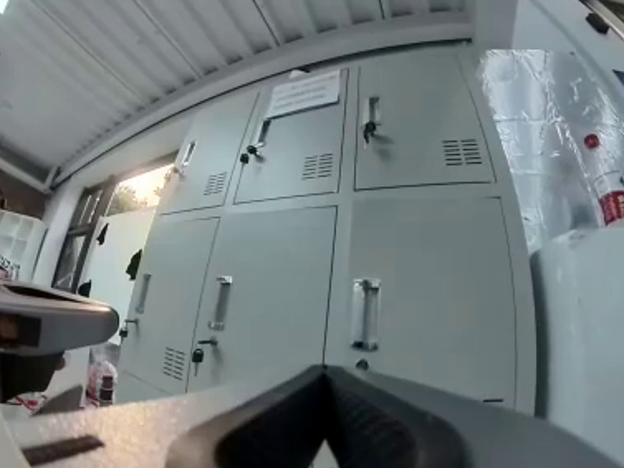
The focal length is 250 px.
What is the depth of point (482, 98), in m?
0.450
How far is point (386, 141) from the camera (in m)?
0.485
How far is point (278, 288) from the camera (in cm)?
44.7
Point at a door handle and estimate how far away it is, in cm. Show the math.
Location: (366, 288)
Edge pixels: (365, 278), (365, 349)
Size in pixels = 349 − 278 = 71 px
True size ≈ 11.2 cm
Distance = focal length × true size ÷ size in pixels = 250 × 11.2 ÷ 71 = 39.4 cm
